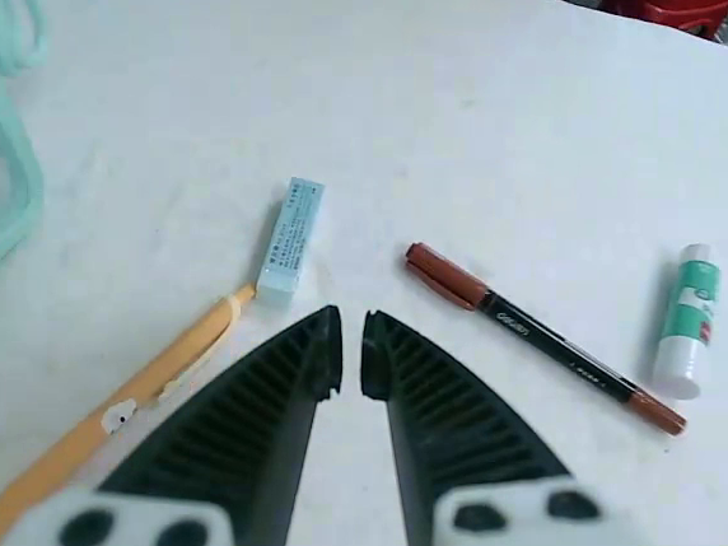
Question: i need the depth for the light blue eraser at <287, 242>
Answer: 26.2cm

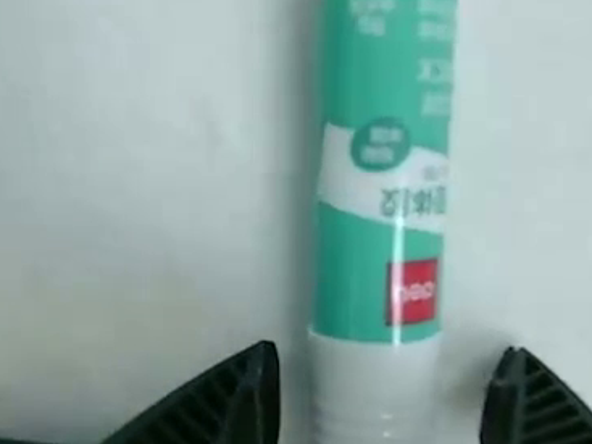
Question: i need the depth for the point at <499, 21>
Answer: 14.1cm

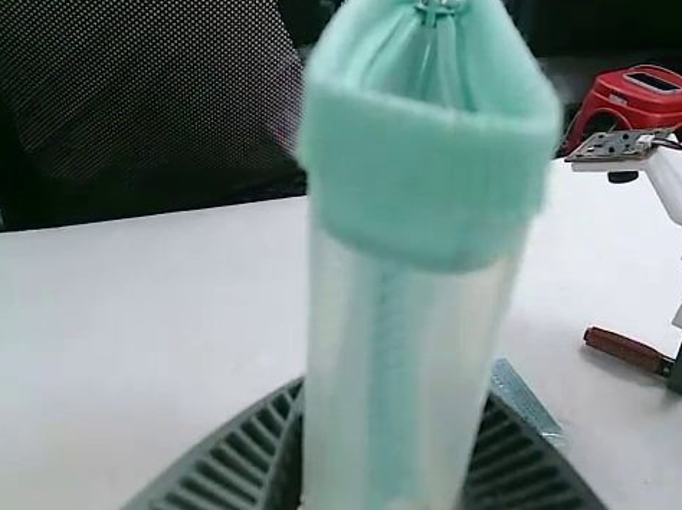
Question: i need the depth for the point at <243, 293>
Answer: 38.3cm

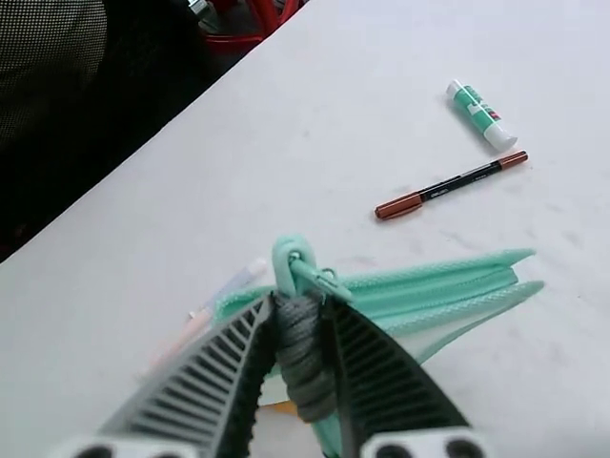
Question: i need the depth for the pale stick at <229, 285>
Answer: 38.5cm

